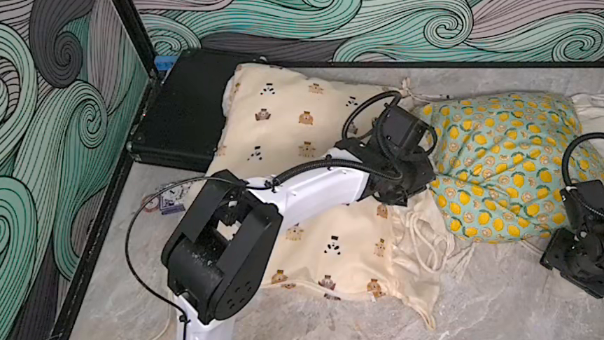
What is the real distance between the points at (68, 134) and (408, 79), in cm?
70.3
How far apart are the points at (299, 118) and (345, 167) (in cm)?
33.0
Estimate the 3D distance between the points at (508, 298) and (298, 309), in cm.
36.0
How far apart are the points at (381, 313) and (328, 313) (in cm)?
9.0
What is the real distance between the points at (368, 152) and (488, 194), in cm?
29.3
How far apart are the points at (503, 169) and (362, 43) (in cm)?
47.7
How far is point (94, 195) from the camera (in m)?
1.037
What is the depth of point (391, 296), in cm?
87.0
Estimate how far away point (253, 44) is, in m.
1.245
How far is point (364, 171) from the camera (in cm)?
65.7
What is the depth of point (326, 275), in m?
0.850
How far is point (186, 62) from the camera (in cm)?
117.0
